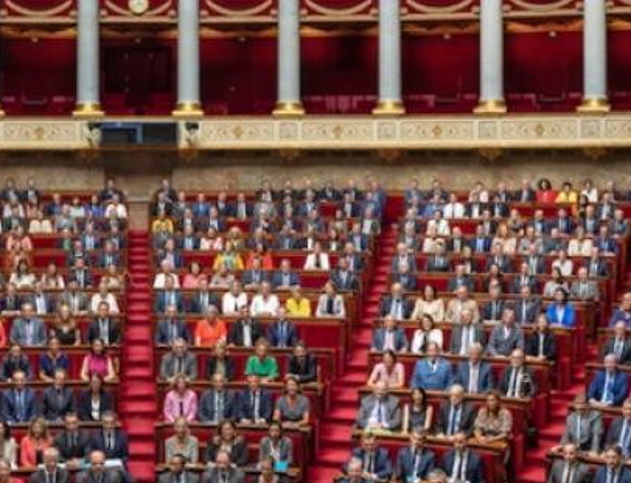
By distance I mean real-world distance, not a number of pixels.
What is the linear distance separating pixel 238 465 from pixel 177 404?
1.19 meters

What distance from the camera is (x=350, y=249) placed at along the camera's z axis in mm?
16256

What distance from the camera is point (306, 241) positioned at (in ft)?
55.8

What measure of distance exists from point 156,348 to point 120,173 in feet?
29.5

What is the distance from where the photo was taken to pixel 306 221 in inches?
708

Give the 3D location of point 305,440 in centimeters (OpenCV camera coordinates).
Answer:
(-9, 194, 1128)

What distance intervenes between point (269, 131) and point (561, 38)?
6.78 m

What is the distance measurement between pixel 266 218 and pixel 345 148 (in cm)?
444

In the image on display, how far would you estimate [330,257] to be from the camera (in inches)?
633

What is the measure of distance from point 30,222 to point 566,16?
1162 cm

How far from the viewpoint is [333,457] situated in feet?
39.0

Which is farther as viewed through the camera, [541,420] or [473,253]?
[473,253]

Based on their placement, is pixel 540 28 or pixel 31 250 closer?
pixel 31 250

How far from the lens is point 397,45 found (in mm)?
23225

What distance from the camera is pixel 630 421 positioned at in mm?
10876

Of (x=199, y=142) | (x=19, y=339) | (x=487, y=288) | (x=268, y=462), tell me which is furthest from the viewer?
(x=199, y=142)

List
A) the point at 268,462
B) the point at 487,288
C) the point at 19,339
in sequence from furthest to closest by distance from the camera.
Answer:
the point at 487,288, the point at 19,339, the point at 268,462

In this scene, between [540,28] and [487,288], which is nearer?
[487,288]

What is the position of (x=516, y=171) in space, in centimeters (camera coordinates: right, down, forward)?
(363, -125, 2230)

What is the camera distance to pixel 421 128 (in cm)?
2213

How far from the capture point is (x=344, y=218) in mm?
18184

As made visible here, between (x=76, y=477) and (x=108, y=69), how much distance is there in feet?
50.3

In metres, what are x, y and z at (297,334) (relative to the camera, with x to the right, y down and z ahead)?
(-0.20, 1.05, 13.11)
